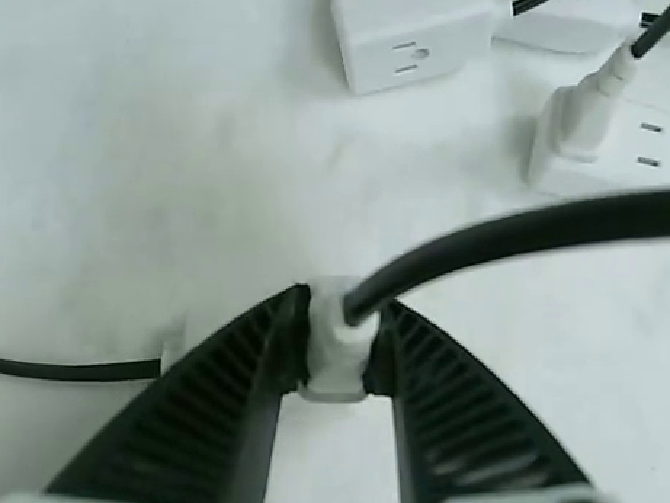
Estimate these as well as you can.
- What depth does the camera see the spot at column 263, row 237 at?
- 20.9 centimeters
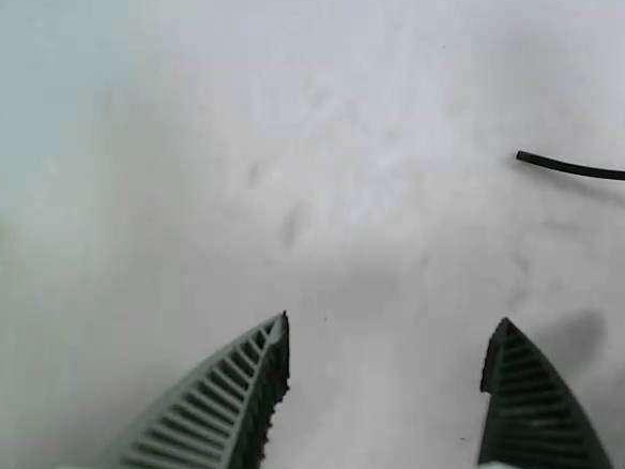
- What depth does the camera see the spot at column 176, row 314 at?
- 18.1 centimeters
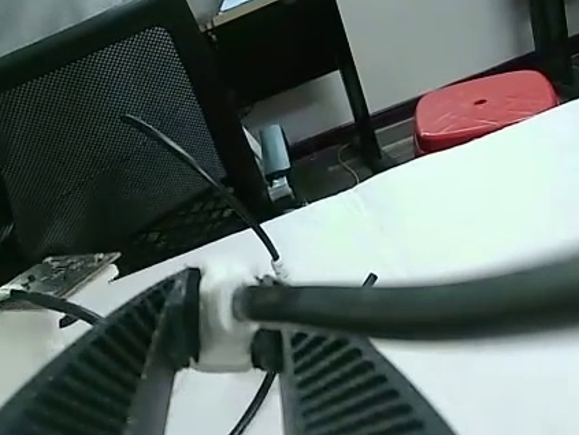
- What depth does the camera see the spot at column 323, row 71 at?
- 174.2 centimeters
